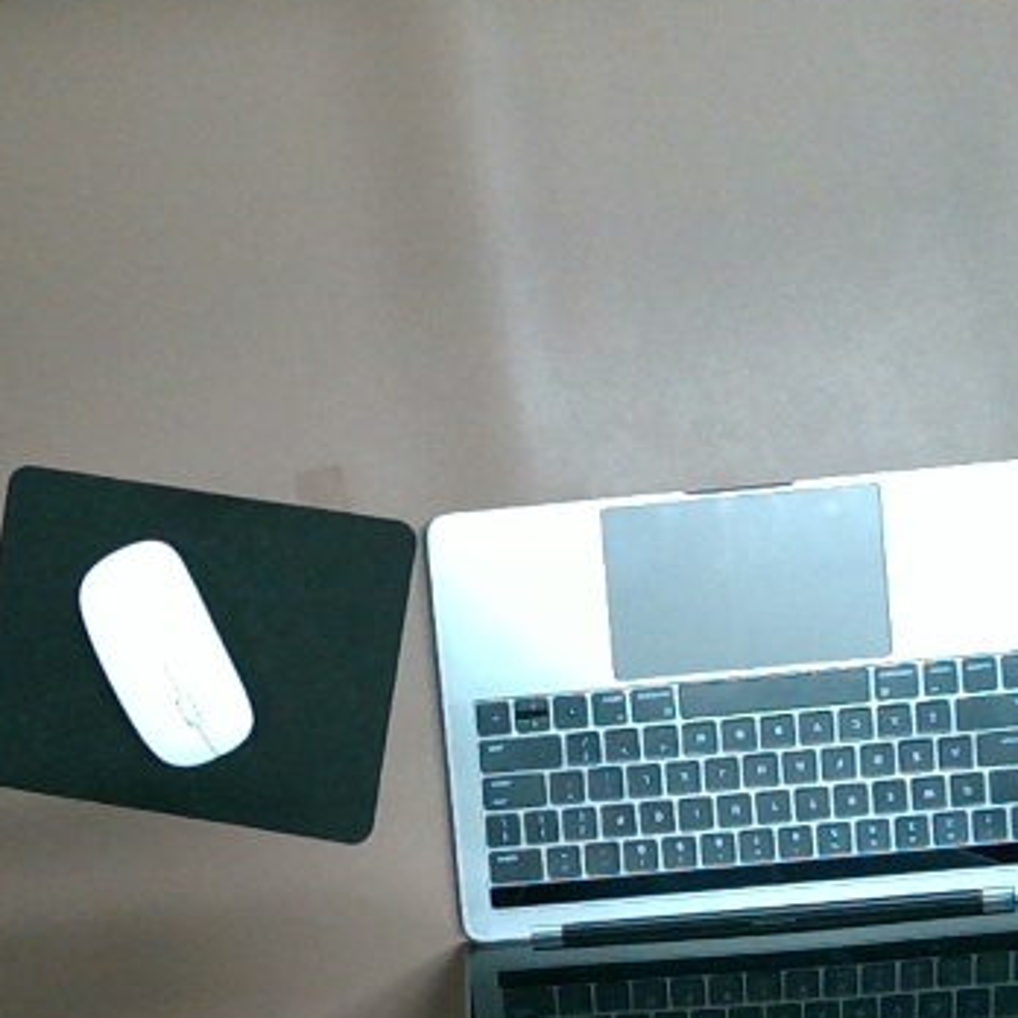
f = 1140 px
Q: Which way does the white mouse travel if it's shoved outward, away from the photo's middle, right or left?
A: Left.
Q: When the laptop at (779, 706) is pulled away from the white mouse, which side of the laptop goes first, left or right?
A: Right.
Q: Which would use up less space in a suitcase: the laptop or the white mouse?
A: The white mouse.
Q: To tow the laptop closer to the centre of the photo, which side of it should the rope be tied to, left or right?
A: Left.
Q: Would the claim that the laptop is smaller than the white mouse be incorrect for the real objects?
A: Yes.
